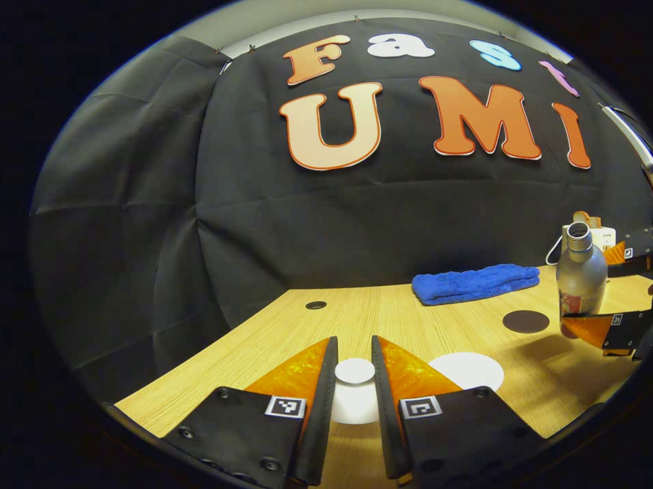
Of the folded blue towel at (x=475, y=282) and the dark round coaster at (x=526, y=320), nearest the camera position is the dark round coaster.
The distance of the table at (x=390, y=319) from the white teacup lid at (x=354, y=402) is about 386 mm.
Of the spot at (x=249, y=185) and the white teacup lid at (x=354, y=402), the camera is closer to the white teacup lid at (x=354, y=402).
The picture puts the table at (x=390, y=319) at a depth of 428 mm.
As the crow flies, the dark round coaster at (x=526, y=320) to the spot at (x=177, y=168) is 993 mm.
The spot at (x=397, y=276) is at a depth of 642 mm.
Seen from the camera, the spot at (x=429, y=170) lies at a depth of 506 mm.
The camera is separated from the spot at (x=464, y=142) by 439 mm.
